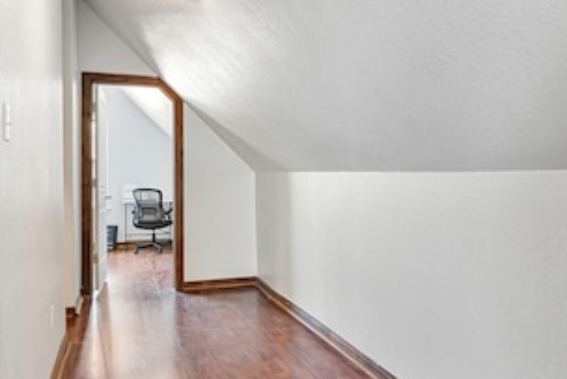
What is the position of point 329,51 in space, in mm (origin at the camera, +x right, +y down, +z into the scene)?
(175, -502, 1960)

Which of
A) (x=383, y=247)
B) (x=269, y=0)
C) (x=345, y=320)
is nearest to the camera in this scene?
(x=269, y=0)

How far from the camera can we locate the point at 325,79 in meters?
2.16

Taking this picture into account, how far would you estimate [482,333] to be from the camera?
187 centimetres

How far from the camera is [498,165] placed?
1.70 metres

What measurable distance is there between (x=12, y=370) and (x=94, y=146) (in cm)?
318

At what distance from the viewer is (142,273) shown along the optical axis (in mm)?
5974

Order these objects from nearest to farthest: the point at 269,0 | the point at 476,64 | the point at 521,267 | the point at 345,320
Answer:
the point at 476,64, the point at 521,267, the point at 269,0, the point at 345,320

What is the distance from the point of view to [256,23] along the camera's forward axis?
2.29 metres

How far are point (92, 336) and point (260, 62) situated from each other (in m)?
2.17

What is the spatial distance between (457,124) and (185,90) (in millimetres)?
2958

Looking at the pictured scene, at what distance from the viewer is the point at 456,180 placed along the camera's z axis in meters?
1.98

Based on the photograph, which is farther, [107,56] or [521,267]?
[107,56]

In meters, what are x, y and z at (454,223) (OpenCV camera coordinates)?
(0.66, 0.13, 2.01)

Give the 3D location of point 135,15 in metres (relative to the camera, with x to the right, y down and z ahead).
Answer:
(-0.95, -1.14, 3.70)

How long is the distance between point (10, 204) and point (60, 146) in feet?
5.31

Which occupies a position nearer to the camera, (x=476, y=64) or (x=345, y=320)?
(x=476, y=64)

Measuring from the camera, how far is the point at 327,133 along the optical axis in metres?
2.63

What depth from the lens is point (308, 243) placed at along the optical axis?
12.1 ft

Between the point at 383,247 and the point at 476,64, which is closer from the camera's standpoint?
the point at 476,64

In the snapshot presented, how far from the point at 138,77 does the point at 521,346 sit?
392cm

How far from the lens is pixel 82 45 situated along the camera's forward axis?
466 cm

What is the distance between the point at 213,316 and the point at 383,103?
259 cm
